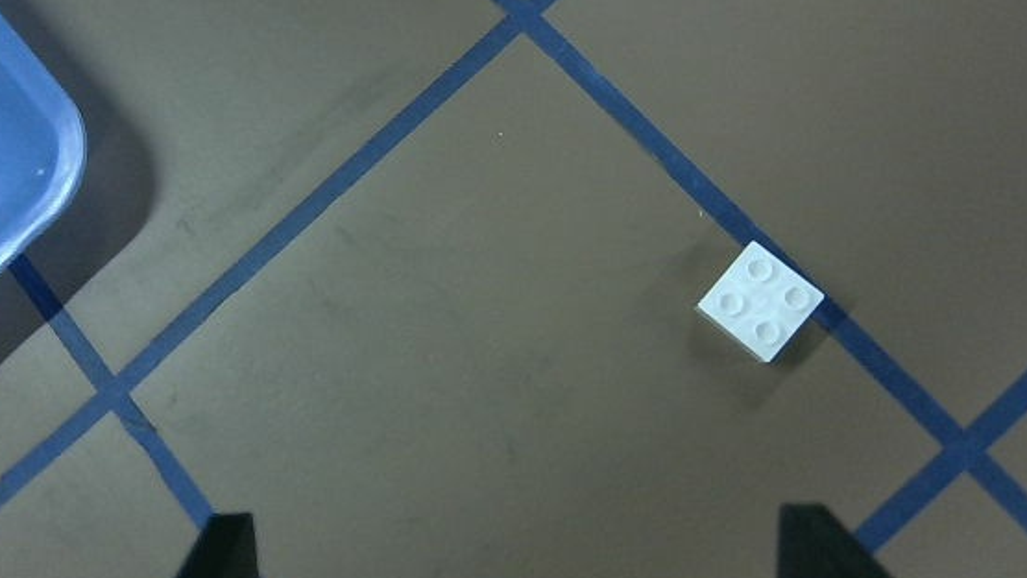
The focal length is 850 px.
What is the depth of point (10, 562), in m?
0.360
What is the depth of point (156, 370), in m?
0.363
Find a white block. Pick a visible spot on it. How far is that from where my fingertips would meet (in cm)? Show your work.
Where the fingertips would meet: pixel (514, 536), depth: about 16.0 cm
White block: pixel (760, 303), depth: about 30.6 cm
Forward = object depth - fingertip depth = 30.6 - 16.0 = 14.6 cm
Right of the fingertips: about 9.8 cm
Down from the fingertips: about -2.8 cm
Distance = sqrt(forward^2 + right^2 + down^2) = sqrt(14.6^2 + 9.8^2 + (-2.8)^2) = 17.8 cm
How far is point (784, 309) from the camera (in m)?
0.304
